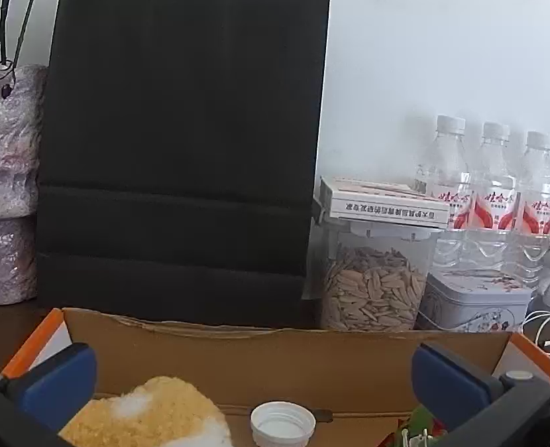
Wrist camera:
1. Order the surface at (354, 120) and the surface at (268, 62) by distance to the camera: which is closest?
The surface at (268, 62).
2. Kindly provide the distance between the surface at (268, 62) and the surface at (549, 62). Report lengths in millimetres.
Roughly 394 mm.
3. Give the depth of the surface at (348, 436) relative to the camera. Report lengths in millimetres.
Roughly 316 mm.
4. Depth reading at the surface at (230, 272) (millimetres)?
Roughly 450 mm.
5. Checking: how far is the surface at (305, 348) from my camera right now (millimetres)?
Roughly 322 mm.
